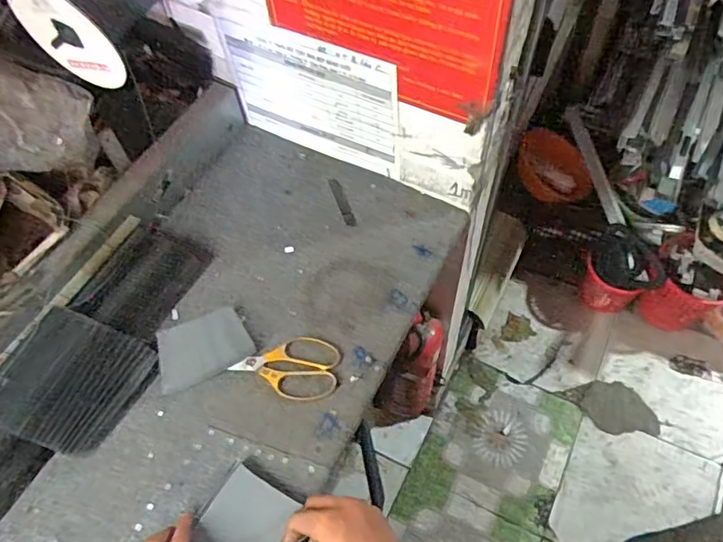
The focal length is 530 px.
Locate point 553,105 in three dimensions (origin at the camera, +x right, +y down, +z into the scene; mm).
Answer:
(602, -512, 1642)

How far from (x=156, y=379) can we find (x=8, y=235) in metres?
0.264

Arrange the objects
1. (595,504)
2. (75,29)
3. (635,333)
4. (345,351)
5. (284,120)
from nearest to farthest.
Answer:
(75,29) < (345,351) < (284,120) < (595,504) < (635,333)

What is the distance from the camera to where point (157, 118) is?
0.825m

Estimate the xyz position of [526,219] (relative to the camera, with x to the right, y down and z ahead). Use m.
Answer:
(0.531, -0.160, 1.677)

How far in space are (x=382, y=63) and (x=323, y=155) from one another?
0.236 meters

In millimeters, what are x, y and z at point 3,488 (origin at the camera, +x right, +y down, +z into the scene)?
(-411, 254, 641)

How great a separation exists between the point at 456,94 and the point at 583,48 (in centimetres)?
112.4

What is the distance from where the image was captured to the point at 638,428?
4.803ft

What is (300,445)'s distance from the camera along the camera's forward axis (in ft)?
2.149

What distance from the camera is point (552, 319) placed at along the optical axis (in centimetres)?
165.8

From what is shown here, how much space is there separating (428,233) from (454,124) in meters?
0.165

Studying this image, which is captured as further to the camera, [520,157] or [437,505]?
[520,157]

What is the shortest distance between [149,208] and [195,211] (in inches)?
2.43

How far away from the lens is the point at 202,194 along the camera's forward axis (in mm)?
823

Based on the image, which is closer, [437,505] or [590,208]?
[437,505]

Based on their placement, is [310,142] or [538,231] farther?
[538,231]

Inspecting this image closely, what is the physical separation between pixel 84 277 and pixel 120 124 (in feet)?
0.695

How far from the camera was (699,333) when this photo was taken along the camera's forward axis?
5.102 ft

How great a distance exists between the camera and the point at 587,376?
156.6 cm

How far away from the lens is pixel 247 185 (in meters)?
0.826

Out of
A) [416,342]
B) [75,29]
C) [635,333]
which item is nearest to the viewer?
[75,29]

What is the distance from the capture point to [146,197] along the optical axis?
797mm
